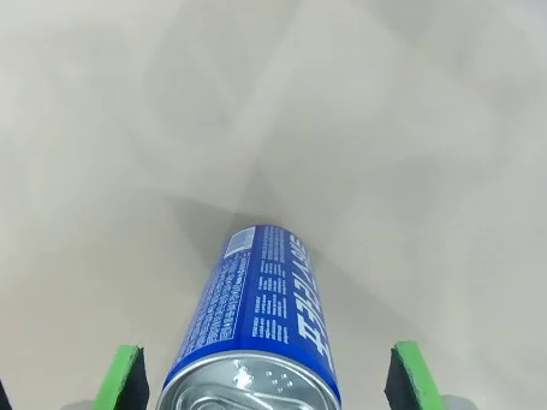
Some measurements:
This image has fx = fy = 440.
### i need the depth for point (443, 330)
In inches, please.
9.4 inches

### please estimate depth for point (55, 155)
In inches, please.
8.7 inches

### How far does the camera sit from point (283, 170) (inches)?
8.7 inches

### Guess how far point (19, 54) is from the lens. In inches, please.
8.3 inches

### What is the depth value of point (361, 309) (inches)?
9.3 inches

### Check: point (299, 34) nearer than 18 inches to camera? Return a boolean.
true

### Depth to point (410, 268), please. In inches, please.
9.1 inches

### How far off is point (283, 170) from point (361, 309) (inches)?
3.5 inches

